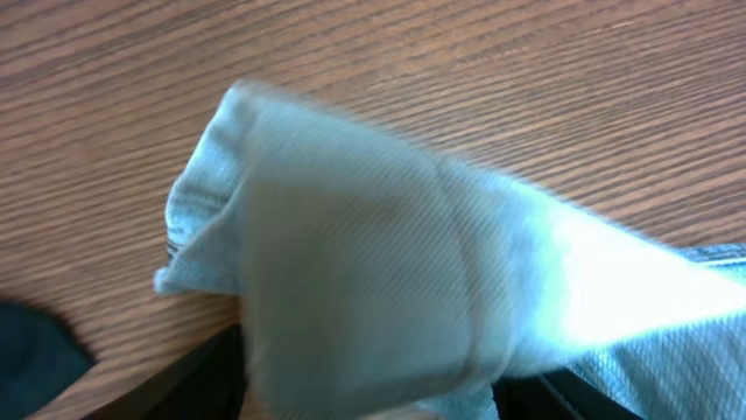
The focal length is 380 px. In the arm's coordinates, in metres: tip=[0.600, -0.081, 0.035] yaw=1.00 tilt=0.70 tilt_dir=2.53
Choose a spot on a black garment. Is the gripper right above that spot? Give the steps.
Black garment: at (44, 361)
Going straight down, the gripper lands at: (368, 336)
Gap right in the picture ≈ -0.109 m
Gap up in the picture ≈ -0.009 m
Picture right, in the arm's axes = (cos(yaw), sin(yaw)) = (cos(1.00), sin(1.00)) = (0.540, 0.841)
Picture up, in the arm's axes = (-sin(yaw), cos(yaw)) = (-0.841, 0.540)
Move = gap right * picture right + gap up * picture up = -0.109 * (0.540, 0.841) + (-0.009) * (-0.841, 0.540) = (-0.051, -0.097) m
Target = tip + move = (0.600, -0.081) + (-0.051, -0.097) = (0.549, -0.178) m
Length of the move = sqrt((-0.051)^2 + (-0.097)^2) = 0.110 m
Lined up (within 0.02 m)? 0.110 >= 0.02, so no
